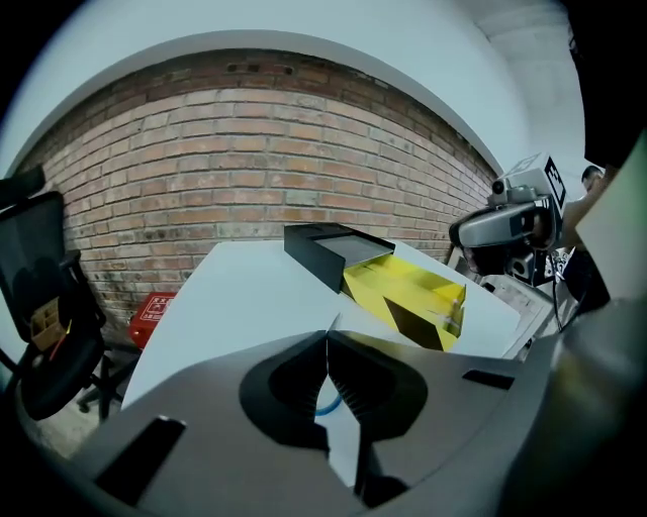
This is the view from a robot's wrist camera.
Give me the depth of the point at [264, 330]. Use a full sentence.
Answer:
Relative to the camera, the point at [264, 330] sits at a depth of 7.9 inches.
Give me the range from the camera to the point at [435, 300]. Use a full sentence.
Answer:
In this image, the depth of the point at [435, 300] is roughly 11.4 inches.
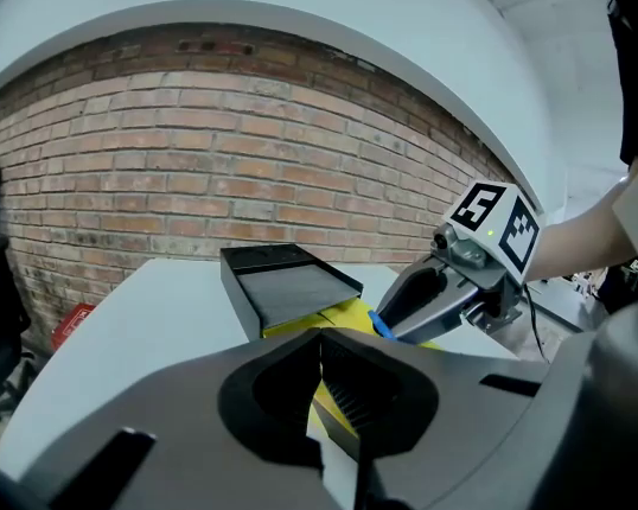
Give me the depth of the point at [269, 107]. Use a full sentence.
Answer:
Relative to the camera, the point at [269, 107] sits at a depth of 15.2 inches.
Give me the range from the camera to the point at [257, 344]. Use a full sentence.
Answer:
In this image, the depth of the point at [257, 344] is roughly 3.1 inches.
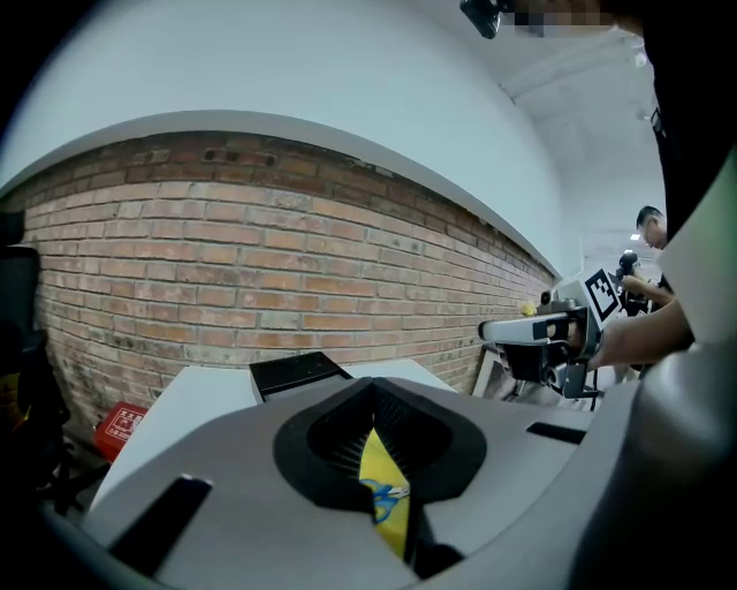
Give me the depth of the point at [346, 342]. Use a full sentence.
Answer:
Relative to the camera, the point at [346, 342] sits at a depth of 22.5 inches.
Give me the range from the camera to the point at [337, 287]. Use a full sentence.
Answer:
In this image, the depth of the point at [337, 287] is roughly 21.1 inches.
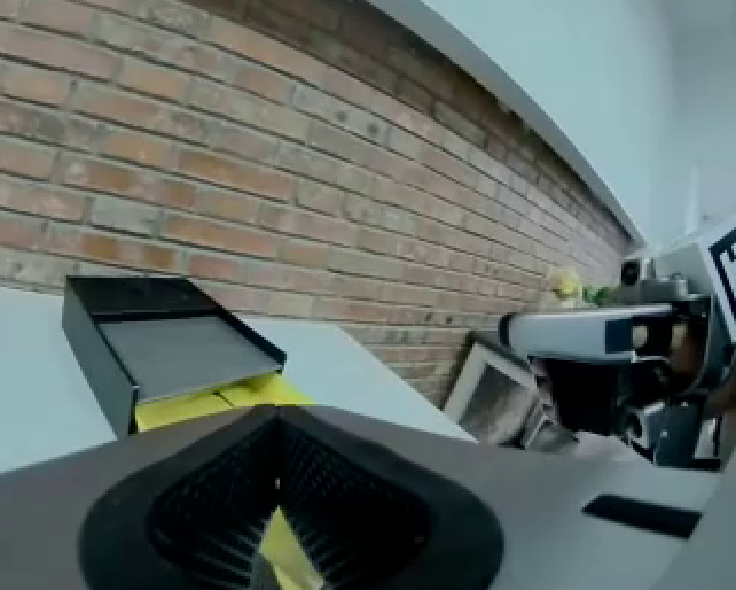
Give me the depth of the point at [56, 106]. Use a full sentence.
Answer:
Relative to the camera, the point at [56, 106] sits at a depth of 12.9 inches.
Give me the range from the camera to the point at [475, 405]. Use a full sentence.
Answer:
In this image, the depth of the point at [475, 405] is roughly 60.3 inches.
